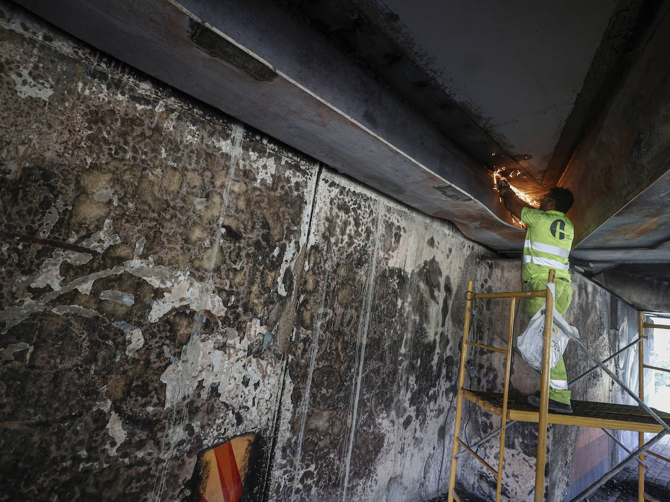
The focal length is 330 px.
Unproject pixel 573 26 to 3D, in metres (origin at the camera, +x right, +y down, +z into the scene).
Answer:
(1.24, -1.16, 1.63)

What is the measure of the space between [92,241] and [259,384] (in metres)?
1.24

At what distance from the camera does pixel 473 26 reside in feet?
5.53

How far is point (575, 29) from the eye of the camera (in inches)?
64.6

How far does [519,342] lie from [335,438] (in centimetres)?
162

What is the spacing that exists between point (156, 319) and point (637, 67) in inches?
114

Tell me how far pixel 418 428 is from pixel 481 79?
3216 millimetres

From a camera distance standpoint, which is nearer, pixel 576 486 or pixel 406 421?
pixel 406 421

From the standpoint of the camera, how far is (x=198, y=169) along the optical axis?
1891 mm

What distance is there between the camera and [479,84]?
2.12 meters

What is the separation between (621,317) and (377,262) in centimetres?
562

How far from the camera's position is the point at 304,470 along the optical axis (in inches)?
93.2

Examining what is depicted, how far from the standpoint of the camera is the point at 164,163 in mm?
1783

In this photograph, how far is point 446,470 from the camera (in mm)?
3713

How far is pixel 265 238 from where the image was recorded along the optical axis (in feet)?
7.04

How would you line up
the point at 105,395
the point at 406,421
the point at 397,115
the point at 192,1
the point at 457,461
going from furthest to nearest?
the point at 457,461 → the point at 406,421 → the point at 397,115 → the point at 105,395 → the point at 192,1

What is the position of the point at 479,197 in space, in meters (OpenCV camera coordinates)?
(1.34, -0.50, 2.95)

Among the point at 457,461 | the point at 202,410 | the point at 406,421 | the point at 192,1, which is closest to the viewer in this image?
the point at 192,1

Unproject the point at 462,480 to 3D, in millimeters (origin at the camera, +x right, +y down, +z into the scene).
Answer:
(1518, 2731, 3812)

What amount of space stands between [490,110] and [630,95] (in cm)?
82

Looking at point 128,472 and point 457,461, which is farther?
point 457,461

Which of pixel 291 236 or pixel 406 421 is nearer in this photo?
pixel 291 236

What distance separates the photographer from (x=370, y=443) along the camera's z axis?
2.86m
